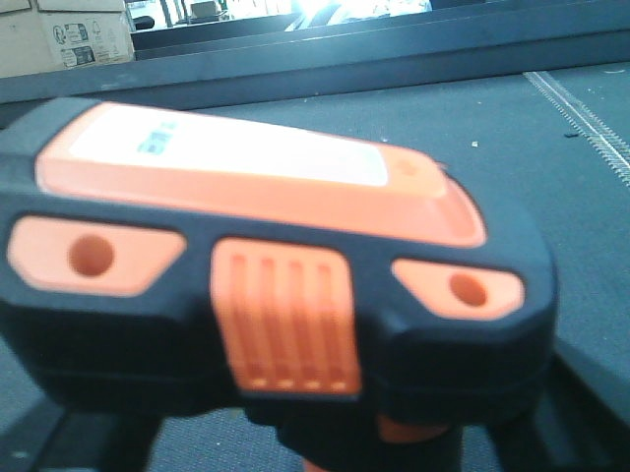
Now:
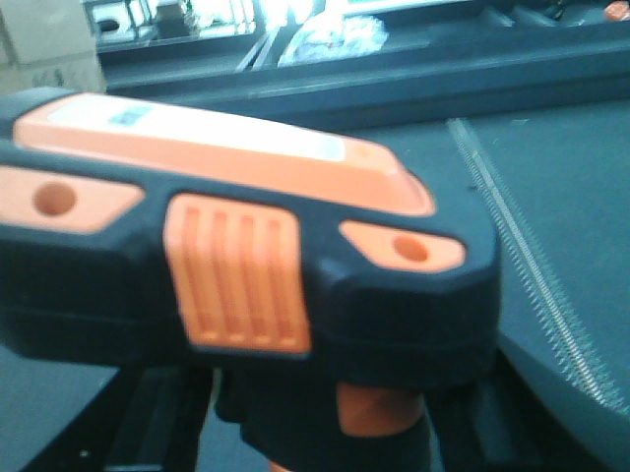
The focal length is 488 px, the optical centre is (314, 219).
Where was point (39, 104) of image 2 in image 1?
moved
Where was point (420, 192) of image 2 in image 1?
moved
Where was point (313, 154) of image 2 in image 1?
moved
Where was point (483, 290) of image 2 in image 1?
on the gripper
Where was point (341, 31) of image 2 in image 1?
[386, 6]
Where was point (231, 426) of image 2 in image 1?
hidden
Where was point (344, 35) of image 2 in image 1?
[389, 9]
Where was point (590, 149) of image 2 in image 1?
out of view
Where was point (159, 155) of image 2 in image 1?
moved
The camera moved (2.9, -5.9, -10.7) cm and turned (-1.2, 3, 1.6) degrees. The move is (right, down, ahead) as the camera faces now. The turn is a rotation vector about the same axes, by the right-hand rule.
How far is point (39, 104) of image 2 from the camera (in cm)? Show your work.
Same point in image 1: it moved, so can't triangulate
Depth by eye ≈ 8.7 cm
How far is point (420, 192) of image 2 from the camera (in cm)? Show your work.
Same point in image 1: it moved, so can't triangulate
Depth by eye ≈ 9.0 cm
